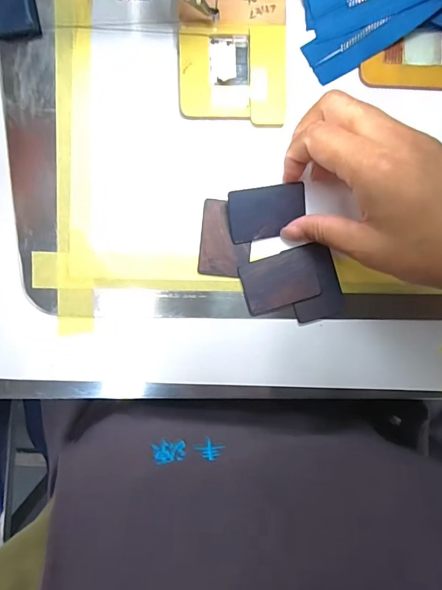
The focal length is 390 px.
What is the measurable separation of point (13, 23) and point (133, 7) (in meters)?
0.078

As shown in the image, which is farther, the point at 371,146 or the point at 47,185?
the point at 47,185

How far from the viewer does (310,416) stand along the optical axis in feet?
0.939

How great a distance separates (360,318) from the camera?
0.275 meters

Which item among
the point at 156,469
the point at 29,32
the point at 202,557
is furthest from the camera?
the point at 29,32

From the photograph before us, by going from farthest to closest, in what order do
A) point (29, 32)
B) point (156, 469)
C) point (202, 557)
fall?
1. point (29, 32)
2. point (156, 469)
3. point (202, 557)

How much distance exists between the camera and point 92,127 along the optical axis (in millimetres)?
262

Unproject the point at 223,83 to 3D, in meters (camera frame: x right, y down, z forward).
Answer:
(0.002, -0.142, 0.261)

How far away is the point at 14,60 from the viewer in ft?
0.843

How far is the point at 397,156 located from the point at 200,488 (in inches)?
7.51

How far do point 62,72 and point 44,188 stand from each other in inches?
3.07

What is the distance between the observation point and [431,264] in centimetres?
20.4

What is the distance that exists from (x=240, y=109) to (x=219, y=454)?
0.706 ft

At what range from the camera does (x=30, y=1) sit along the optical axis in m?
0.253

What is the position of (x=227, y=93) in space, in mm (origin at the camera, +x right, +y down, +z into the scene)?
(5, -135, 260)

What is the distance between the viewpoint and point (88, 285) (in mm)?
266

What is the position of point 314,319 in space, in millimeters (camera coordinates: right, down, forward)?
(65, 17, 275)

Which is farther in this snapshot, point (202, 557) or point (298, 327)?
point (298, 327)

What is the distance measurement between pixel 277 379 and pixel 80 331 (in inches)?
5.40

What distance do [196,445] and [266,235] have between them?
14.0 cm

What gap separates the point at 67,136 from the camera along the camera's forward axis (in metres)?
0.261

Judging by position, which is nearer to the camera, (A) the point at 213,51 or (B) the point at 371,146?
(B) the point at 371,146

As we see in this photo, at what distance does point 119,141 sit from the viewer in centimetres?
26.2
